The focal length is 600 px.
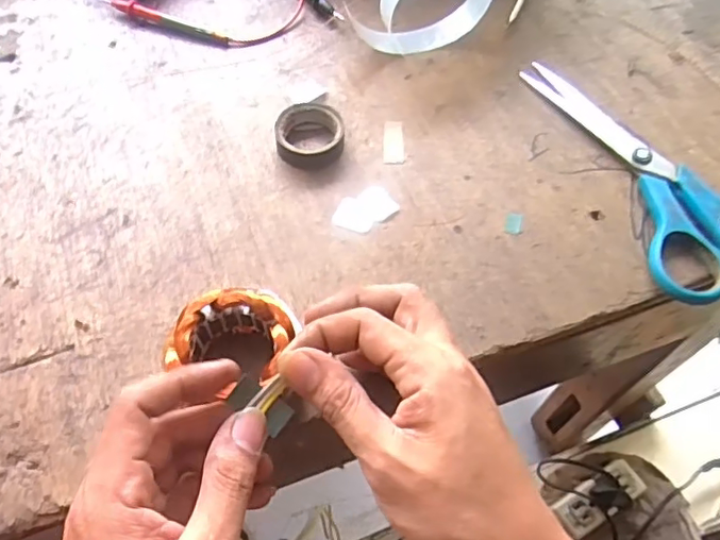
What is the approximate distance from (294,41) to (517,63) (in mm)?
174

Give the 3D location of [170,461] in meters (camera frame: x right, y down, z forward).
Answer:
(-0.087, 0.088, 0.270)

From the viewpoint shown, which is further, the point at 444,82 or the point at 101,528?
the point at 444,82

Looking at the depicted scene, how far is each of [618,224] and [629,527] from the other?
0.520m

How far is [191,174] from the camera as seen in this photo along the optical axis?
409 millimetres

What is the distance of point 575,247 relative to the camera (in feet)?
1.271

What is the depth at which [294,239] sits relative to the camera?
15.14 inches

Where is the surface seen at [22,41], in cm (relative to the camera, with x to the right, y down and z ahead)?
(-28.0, -19.0, 47.3)

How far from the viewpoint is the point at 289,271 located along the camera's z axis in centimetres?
37.2

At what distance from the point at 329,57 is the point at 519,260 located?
22.1cm

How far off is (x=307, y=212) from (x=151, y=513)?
218 mm

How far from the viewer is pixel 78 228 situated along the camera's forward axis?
1.257 feet

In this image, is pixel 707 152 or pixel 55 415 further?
pixel 707 152

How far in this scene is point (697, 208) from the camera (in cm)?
39.4

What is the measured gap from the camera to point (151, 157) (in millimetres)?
414

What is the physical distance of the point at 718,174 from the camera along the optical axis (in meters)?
0.420

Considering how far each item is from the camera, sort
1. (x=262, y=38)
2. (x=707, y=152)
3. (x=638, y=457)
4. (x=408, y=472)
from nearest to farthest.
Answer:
(x=408, y=472) → (x=707, y=152) → (x=262, y=38) → (x=638, y=457)

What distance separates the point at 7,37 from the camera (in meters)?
0.474

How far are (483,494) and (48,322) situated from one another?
0.266 m

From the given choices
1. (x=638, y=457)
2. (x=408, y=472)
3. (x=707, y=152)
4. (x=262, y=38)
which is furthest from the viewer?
(x=638, y=457)

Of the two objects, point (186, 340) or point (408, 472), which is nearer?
point (408, 472)

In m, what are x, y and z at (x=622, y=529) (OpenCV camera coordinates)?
(0.311, 0.311, 0.760)

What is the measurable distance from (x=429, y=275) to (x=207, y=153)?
179 millimetres
